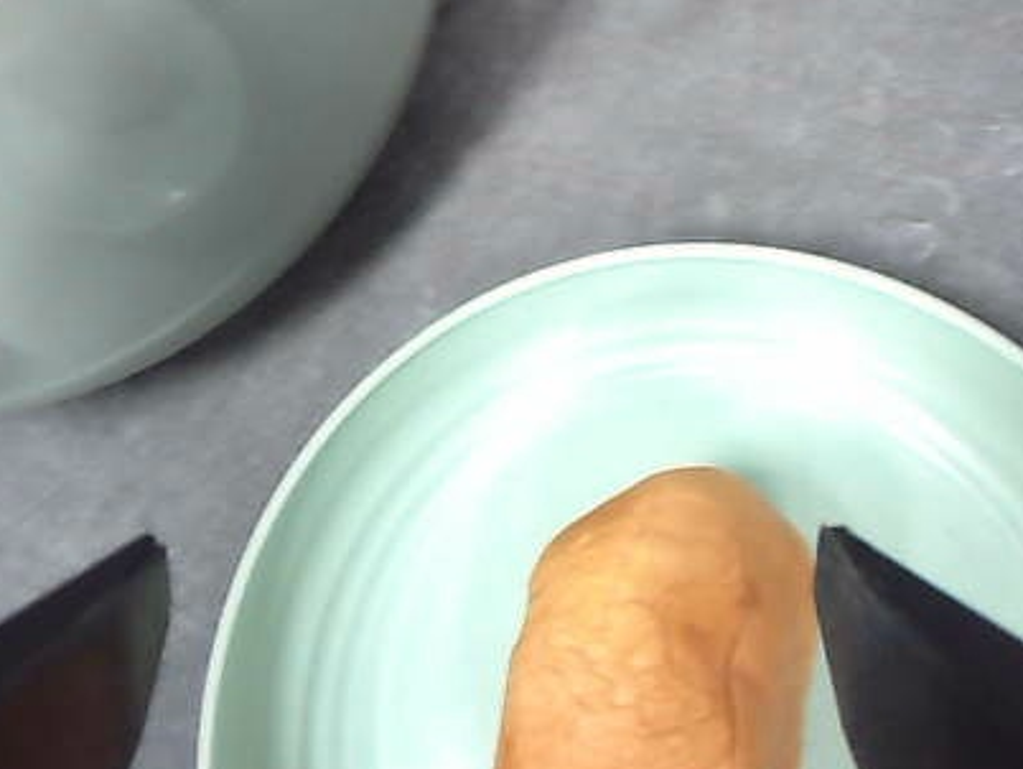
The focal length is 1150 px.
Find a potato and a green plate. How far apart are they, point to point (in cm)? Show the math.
Potato: at (660, 665), depth ≈ 19.5 cm
Green plate: at (874, 406), depth ≈ 25.0 cm
Difference across the image ≈ 6.7 cm
Depth difference = 25.0 − 19.5 = 5.5 cm
Distance = √(difference across the image² + depth difference²) = √(6.7² + 5.5²) = 8.7 cm
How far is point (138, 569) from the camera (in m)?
0.115
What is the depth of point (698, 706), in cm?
19.0
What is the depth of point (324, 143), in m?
0.273
